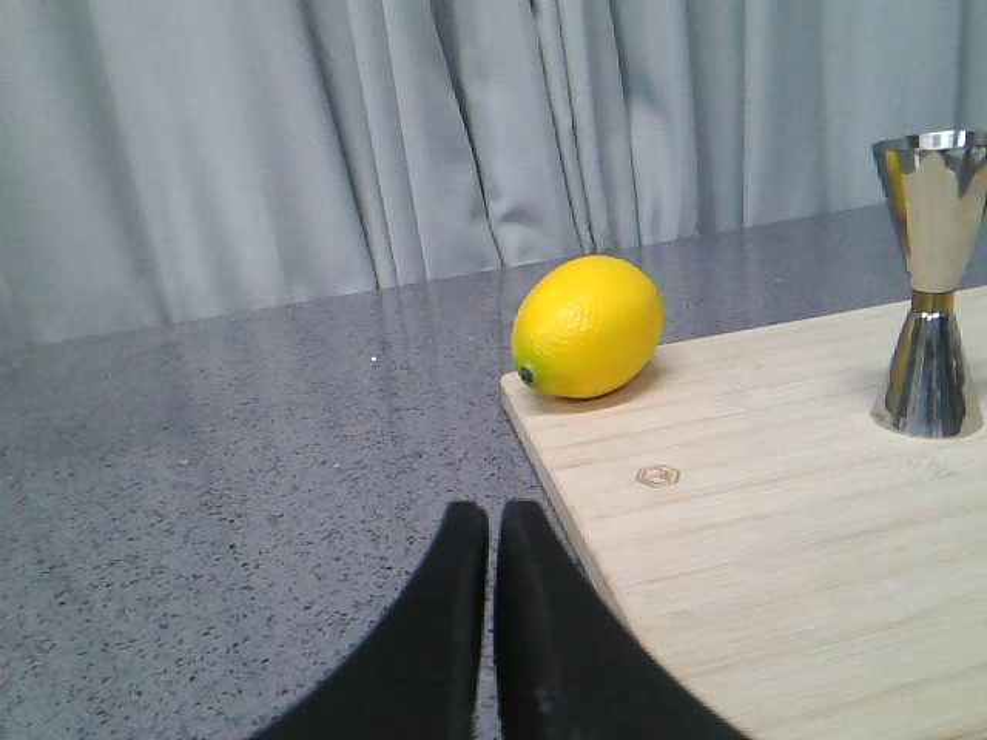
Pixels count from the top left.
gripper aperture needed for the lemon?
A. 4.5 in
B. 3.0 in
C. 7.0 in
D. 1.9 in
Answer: B
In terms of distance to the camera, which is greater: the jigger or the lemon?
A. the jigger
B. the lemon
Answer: B
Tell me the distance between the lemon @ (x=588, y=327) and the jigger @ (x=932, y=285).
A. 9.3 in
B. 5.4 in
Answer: B
